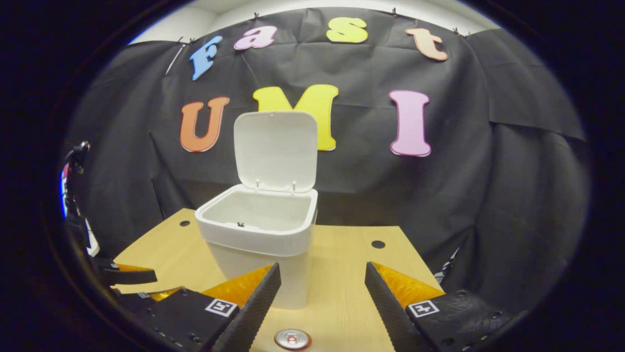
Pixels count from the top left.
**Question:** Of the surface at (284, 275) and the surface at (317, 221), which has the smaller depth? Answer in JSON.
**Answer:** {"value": "surface at (284, 275)"}

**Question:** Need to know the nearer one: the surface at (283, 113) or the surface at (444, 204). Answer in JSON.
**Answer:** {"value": "surface at (283, 113)"}

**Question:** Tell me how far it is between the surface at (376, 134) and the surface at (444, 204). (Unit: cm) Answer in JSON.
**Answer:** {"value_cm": 46.9}

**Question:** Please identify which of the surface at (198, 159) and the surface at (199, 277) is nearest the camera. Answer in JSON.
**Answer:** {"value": "surface at (199, 277)"}

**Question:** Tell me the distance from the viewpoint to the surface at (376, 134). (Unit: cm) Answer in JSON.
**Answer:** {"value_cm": 62.8}

